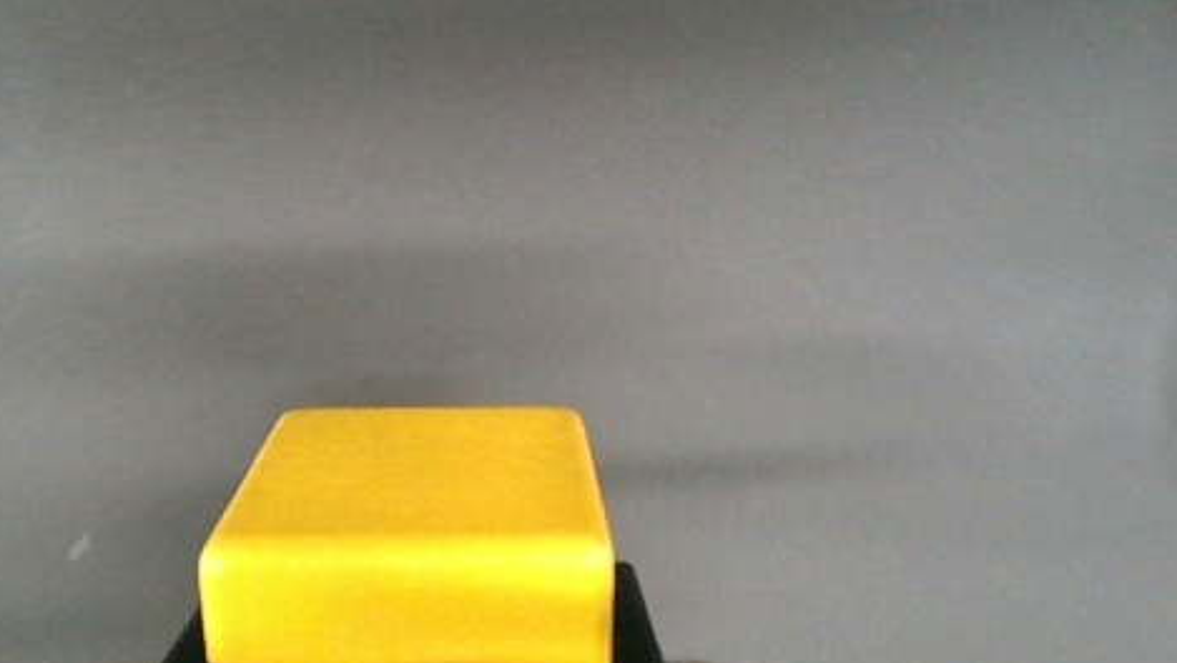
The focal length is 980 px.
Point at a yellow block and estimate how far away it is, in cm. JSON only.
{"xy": [405, 578], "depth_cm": 11.6}
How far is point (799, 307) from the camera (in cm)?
26.3
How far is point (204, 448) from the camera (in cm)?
27.6
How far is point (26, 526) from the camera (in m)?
0.282
